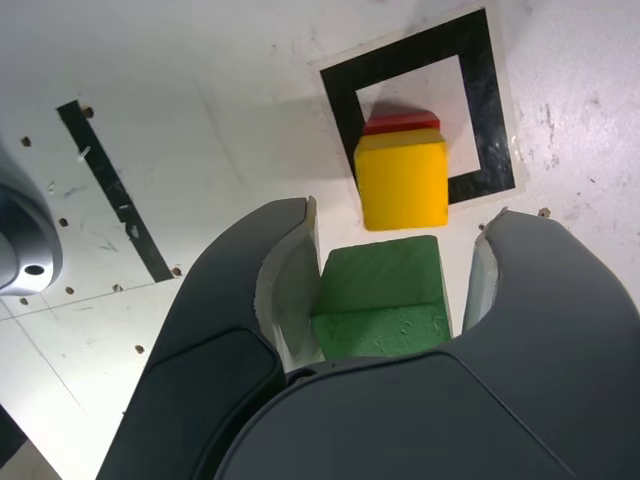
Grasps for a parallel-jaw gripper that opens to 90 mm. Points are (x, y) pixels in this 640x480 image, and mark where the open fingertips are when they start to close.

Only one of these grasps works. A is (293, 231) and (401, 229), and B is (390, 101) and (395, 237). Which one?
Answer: B

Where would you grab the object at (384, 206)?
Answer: [[341, 174], [463, 164]]

